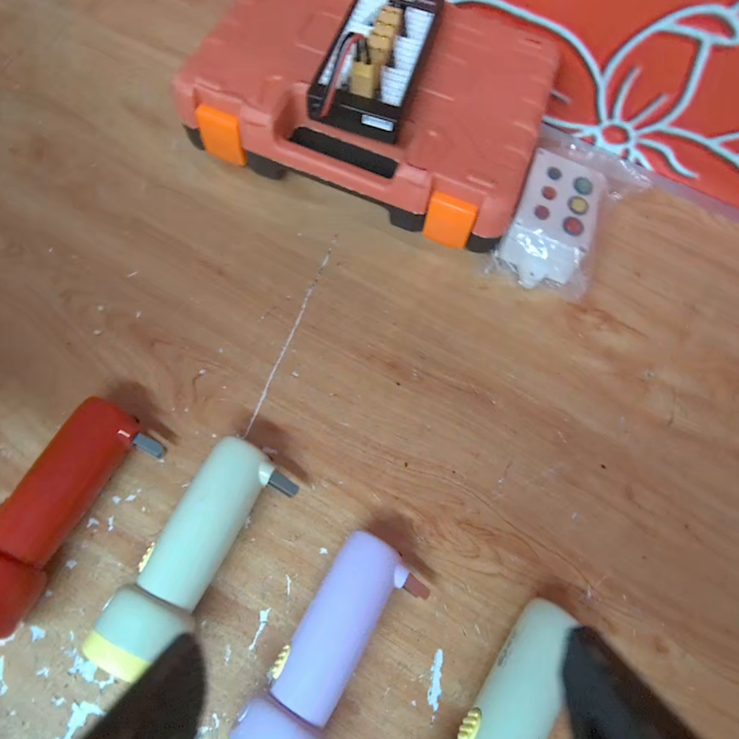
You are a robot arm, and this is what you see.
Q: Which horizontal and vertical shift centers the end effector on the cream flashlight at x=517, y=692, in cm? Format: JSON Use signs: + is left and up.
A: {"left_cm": -6.7, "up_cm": -15.7}
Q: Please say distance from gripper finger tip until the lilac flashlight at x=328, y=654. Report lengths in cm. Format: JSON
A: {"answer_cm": 17.6}
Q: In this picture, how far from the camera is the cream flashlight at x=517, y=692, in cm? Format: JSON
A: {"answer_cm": 24.9}
